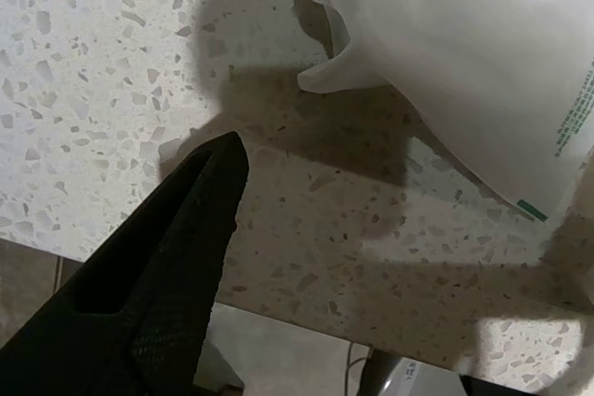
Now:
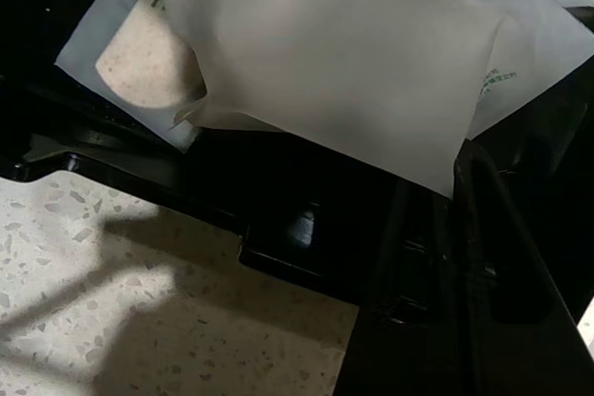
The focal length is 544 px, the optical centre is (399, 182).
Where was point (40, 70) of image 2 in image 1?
out of view
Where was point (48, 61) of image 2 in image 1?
out of view
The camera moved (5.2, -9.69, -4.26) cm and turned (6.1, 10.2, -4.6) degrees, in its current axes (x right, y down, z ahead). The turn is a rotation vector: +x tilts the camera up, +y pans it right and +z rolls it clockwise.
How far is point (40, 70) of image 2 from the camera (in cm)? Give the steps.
Same point in image 1: out of view, so can't triangulate
Depth ≈ 13.9 cm
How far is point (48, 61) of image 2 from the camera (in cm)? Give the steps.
Same point in image 1: out of view, so can't triangulate
Depth ≈ 13.9 cm
